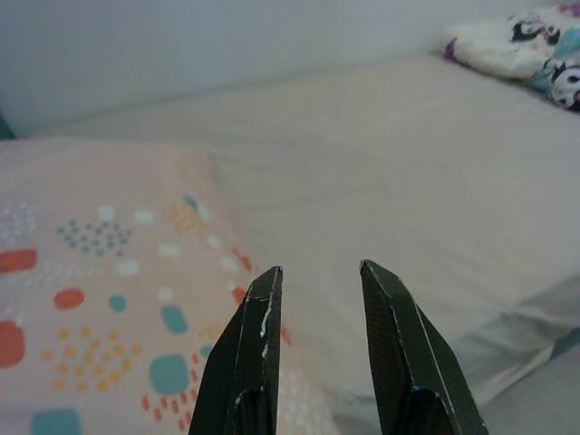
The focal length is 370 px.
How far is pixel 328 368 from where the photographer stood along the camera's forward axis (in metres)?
0.406

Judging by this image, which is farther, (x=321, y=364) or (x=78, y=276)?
(x=321, y=364)

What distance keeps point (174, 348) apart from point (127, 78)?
31.34 inches

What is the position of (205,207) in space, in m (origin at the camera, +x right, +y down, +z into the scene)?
(-0.108, -0.012, 0.449)

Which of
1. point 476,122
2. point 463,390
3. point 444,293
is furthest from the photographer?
point 476,122

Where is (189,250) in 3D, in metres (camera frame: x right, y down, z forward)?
(-0.103, 0.032, 0.363)

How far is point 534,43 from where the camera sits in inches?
43.14

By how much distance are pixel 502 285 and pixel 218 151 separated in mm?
567

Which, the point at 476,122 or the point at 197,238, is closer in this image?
the point at 197,238

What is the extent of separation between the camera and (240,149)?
0.782m

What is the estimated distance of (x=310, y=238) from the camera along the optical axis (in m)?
0.565

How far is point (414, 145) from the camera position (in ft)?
2.611

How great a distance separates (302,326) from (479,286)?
0.842 feet

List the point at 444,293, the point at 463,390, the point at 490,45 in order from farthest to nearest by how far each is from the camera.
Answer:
the point at 490,45
the point at 444,293
the point at 463,390

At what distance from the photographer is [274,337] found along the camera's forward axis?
0.286 feet

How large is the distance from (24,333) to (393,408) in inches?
10.32

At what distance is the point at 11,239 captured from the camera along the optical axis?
0.993ft

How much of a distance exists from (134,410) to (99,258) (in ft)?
0.439

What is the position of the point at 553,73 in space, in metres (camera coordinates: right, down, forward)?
(0.645, -0.361, 0.924)

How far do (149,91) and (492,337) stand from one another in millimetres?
878

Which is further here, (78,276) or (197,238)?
(197,238)

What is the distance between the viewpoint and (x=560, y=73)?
2.997ft

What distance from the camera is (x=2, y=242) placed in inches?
11.79
